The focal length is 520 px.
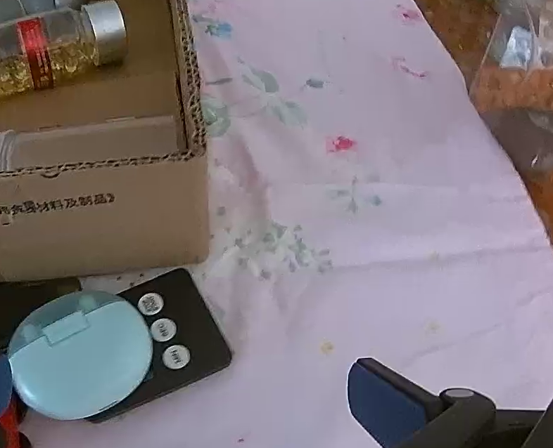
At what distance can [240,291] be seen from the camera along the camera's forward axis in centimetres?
24.2

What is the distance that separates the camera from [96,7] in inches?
10.88

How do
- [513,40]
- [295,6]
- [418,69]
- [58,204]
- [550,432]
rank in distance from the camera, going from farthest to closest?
[295,6] → [418,69] → [513,40] → [58,204] → [550,432]

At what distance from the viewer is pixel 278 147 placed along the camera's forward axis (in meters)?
0.30

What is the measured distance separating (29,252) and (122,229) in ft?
0.14

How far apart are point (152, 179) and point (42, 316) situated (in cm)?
7.2

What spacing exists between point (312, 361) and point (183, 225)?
8.2 cm

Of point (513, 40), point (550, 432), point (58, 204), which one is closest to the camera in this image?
point (550, 432)

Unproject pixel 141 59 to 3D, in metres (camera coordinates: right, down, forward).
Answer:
(-0.081, -0.104, 0.308)

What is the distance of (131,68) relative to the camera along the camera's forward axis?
300 mm

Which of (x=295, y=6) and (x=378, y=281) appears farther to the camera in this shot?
(x=295, y=6)

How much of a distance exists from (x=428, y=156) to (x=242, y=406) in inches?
7.26

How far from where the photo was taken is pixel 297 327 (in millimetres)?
235

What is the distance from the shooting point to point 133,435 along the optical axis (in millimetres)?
198

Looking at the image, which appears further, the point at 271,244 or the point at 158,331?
the point at 271,244

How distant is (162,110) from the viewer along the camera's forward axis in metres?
0.27

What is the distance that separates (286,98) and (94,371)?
0.680 feet

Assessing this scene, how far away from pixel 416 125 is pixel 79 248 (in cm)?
21.9

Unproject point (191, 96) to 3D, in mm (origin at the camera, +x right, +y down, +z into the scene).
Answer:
(-33, -51, 204)

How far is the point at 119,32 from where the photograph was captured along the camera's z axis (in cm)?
28.2

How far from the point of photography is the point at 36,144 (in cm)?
20.1

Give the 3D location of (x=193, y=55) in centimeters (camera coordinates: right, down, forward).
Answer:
(-3.4, -7.4, 22.0)

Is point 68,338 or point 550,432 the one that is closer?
point 550,432
